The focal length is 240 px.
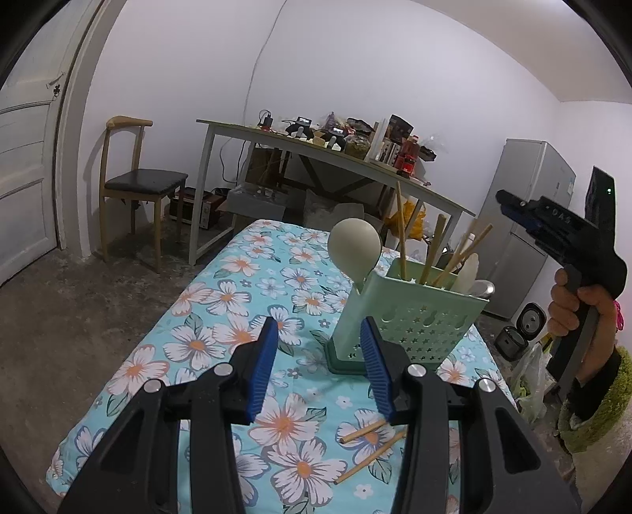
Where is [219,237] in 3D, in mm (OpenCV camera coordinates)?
(-609, -183, 1440)

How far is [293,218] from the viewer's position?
1.30 m

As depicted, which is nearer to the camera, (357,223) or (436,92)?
(357,223)

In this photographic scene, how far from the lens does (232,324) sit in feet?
0.94

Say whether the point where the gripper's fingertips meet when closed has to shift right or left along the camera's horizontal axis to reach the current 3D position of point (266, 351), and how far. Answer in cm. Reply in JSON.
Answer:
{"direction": "left", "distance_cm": 2.0}

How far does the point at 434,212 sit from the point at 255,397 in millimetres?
2316

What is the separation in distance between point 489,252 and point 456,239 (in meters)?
0.44

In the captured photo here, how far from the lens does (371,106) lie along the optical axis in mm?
1780

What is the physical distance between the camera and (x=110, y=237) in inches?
39.44

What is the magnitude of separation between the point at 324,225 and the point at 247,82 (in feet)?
5.57

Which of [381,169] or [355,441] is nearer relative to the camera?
[355,441]

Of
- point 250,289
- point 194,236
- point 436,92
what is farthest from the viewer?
point 436,92

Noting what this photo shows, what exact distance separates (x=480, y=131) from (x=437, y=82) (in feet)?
2.05

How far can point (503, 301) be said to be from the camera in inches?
68.29

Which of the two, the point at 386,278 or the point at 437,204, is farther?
the point at 437,204

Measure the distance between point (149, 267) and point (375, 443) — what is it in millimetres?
1224

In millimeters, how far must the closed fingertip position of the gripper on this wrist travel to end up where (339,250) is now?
138

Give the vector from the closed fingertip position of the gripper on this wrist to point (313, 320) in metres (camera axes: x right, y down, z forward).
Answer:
(-0.004, 0.044, 0.220)

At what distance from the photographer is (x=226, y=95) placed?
5.128 ft

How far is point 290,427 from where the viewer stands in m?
0.20

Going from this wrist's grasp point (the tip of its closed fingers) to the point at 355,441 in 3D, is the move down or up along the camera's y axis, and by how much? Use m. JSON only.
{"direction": "down", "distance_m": 0.140}

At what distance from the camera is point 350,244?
0.25 m

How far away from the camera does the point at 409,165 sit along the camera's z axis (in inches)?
47.66

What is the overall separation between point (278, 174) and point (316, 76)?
3.381 feet

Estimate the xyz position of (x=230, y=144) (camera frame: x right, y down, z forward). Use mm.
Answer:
(-748, -1062, 1827)

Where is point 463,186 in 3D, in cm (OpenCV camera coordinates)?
(143.0, -77.7, 195.6)

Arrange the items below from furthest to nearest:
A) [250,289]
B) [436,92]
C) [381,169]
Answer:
[436,92] → [381,169] → [250,289]
